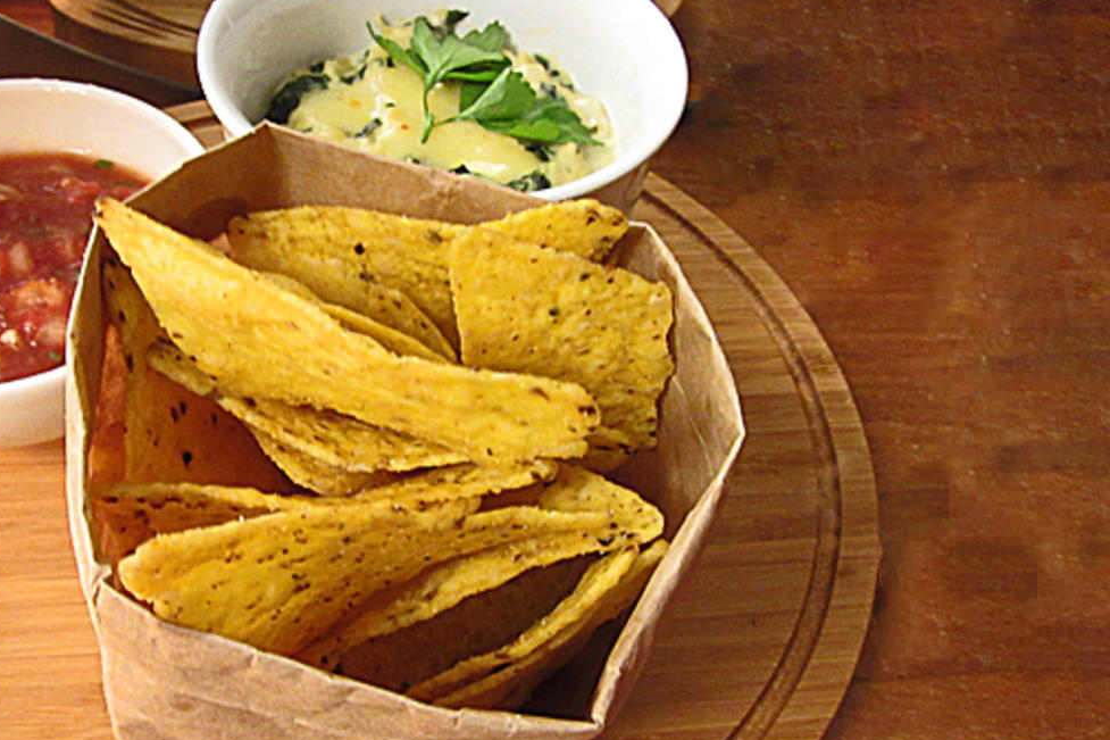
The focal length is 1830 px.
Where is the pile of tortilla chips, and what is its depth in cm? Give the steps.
Position in the image: (380, 438)
Edge pixels: (101, 401), (658, 512)
Size in pixels = sqrt((658 - 101)**2 + (512 - 401)**2) = 568 px
True size ~ 10.5 cm
Distance = focal length * true size / size in pixels = 1830 * 10.5 / 568 = 33.8 cm
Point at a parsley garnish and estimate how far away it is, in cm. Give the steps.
Position in the image: (482, 82)
Edge pixels: (369, 25), (597, 142)
Size in pixels = sqrt((597 - 369)**2 + (142 - 25)**2) = 256 px
True size ~ 6.0 cm
Distance = focal length * true size / size in pixels = 1830 * 6.0 / 256 = 42.9 cm
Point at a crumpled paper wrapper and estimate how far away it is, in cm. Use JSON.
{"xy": [318, 725], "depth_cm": 31.2}
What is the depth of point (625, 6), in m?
0.451
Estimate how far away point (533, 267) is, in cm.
33.9
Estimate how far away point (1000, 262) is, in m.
0.491
